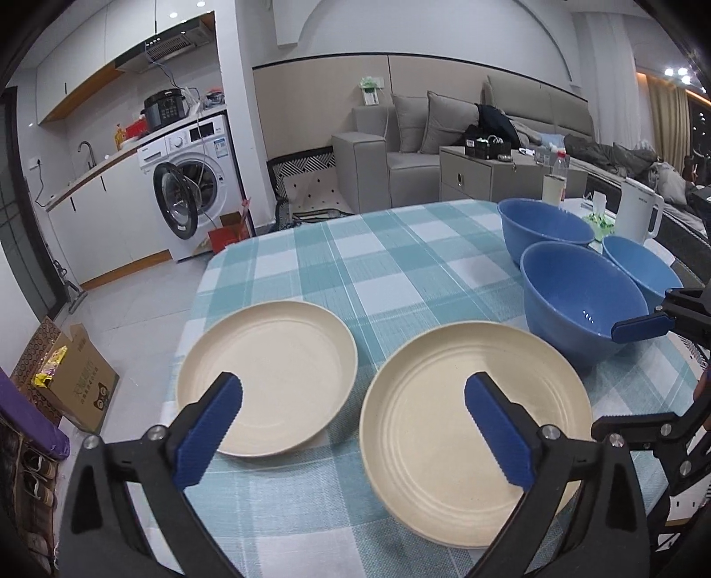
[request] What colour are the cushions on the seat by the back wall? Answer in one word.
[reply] Grey
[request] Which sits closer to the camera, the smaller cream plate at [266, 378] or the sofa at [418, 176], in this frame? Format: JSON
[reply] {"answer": "smaller cream plate"}
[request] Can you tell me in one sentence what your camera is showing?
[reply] My gripper is over a table with a checked cloth, holding plates and bowls, in a home with a washing machine and a seating area behind.
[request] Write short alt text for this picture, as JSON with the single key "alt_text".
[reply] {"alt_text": "Robot gripper above a checked tablecloth with two plates and several bowls in a home interior"}
